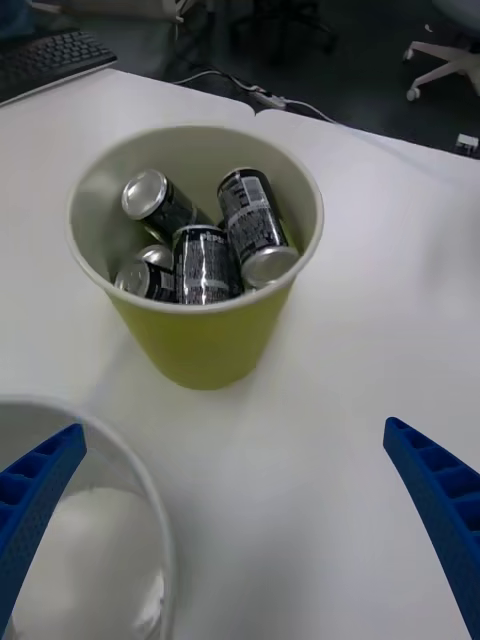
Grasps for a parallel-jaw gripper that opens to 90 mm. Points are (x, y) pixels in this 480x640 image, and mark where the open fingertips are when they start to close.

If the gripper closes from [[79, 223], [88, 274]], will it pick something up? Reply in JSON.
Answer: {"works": false, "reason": "too_narrow"}

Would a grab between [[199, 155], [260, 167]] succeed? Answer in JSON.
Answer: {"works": false, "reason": "too_narrow"}

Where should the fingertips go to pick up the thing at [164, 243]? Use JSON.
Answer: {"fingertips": [[281, 222], [326, 219]]}

